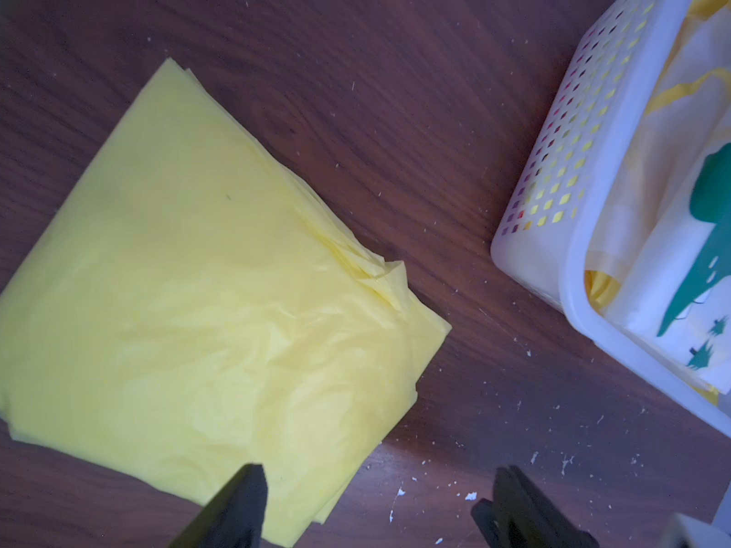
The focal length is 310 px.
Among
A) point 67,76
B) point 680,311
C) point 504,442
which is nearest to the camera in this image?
point 67,76

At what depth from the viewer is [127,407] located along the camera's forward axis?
6.66 inches

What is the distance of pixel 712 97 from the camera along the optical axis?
183mm

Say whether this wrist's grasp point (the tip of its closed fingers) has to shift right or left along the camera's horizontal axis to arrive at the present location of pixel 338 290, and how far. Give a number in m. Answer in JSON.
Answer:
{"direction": "left", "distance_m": 0.022}

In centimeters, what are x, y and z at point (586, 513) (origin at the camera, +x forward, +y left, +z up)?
(37.0, -29.1, -29.4)

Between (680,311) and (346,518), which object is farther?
(346,518)

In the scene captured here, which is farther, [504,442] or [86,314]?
[504,442]

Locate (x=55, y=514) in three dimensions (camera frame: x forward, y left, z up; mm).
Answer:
(174, 174, -127)

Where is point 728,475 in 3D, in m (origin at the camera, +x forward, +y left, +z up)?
(0.533, -0.705, -0.363)

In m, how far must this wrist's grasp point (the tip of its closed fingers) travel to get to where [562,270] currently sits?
0.128

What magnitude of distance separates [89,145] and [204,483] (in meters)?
0.184

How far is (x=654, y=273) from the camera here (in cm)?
17.2

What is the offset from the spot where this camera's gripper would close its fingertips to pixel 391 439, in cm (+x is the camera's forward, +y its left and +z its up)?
(15.6, -1.7, -7.3)

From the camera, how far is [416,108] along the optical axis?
0.222m

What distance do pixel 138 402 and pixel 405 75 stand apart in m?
0.249

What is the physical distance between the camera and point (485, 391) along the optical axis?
0.913 ft

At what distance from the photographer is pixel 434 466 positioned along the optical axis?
10.51 inches

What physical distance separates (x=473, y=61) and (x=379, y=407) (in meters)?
0.249

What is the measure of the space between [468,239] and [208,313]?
0.637 feet

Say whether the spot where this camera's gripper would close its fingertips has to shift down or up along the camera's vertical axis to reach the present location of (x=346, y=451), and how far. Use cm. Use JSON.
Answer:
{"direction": "down", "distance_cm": 6.3}

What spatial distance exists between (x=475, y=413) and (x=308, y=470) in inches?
6.28

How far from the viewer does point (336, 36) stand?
0.653 ft

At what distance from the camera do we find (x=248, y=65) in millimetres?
185

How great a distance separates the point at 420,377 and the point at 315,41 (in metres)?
0.232

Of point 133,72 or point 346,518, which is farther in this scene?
point 346,518

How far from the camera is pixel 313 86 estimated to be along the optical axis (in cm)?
19.7

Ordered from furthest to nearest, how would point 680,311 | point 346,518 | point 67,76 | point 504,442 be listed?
1. point 504,442
2. point 346,518
3. point 680,311
4. point 67,76
